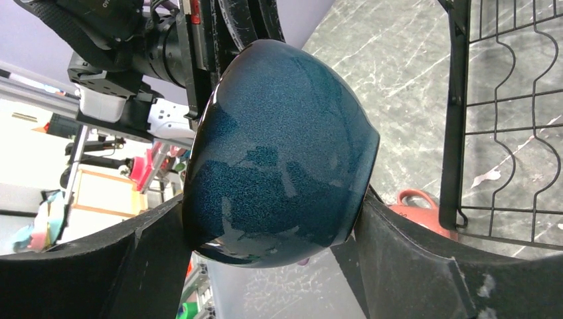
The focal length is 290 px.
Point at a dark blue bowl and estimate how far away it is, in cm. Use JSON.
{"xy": [284, 152], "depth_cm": 10.7}
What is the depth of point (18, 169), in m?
2.73
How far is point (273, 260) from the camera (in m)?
0.12
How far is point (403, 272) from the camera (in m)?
0.08
